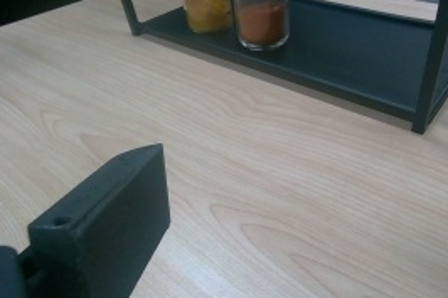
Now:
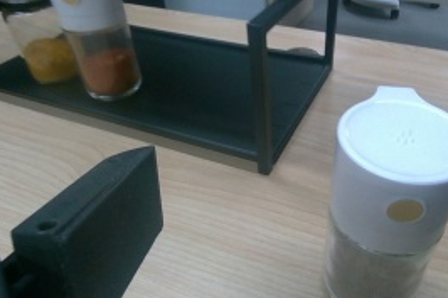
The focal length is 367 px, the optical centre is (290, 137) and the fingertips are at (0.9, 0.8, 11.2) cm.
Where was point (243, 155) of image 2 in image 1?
[396, 112]
